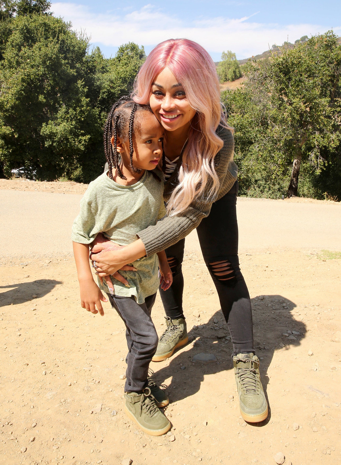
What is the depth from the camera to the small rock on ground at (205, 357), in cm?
248.8
